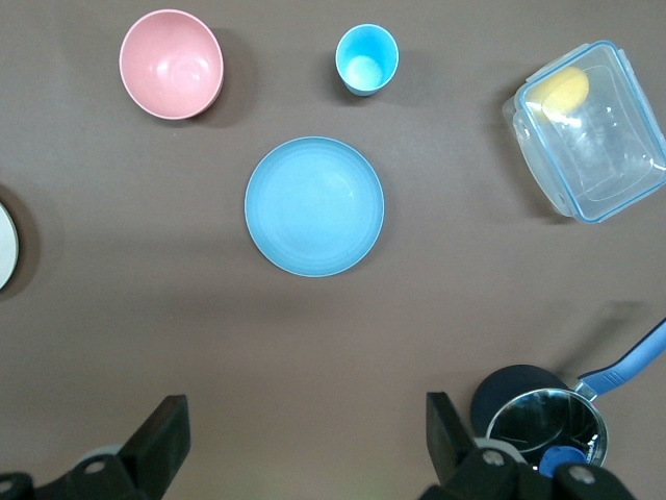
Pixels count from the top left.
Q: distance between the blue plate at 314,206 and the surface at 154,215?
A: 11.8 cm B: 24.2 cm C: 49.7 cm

B

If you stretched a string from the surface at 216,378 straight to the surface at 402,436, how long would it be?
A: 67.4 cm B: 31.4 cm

B

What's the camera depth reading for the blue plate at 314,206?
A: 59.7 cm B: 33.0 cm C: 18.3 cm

A

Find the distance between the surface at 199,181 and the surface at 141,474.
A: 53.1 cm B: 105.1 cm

A

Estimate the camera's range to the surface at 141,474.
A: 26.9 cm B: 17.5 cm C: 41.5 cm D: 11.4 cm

D

